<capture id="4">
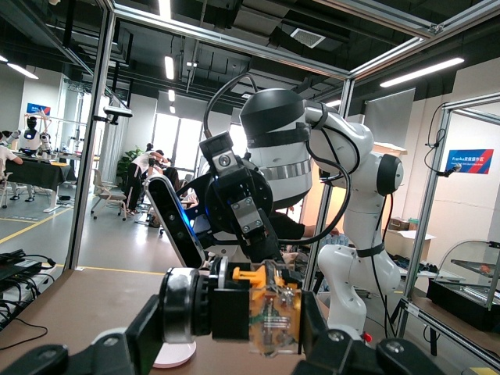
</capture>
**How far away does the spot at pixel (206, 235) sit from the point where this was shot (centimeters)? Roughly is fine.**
33

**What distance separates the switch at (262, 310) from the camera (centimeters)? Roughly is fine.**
14

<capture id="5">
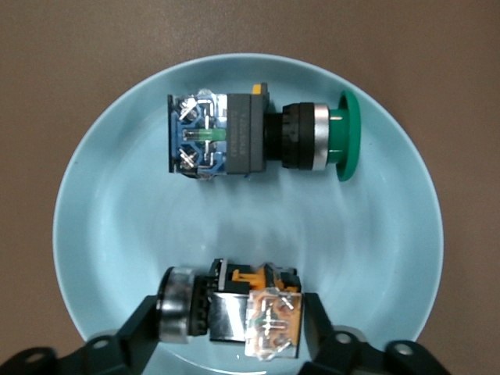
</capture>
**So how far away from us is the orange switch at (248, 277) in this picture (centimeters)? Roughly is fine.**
15

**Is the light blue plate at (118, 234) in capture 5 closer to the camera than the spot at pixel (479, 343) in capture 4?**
yep

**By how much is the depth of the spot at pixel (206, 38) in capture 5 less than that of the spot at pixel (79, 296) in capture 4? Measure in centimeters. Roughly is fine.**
98

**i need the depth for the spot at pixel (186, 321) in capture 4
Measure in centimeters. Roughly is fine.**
13

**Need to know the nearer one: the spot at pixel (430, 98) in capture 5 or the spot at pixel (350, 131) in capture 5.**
spot at pixel (350, 131) in capture 5

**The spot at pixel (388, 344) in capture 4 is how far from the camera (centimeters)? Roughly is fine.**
10

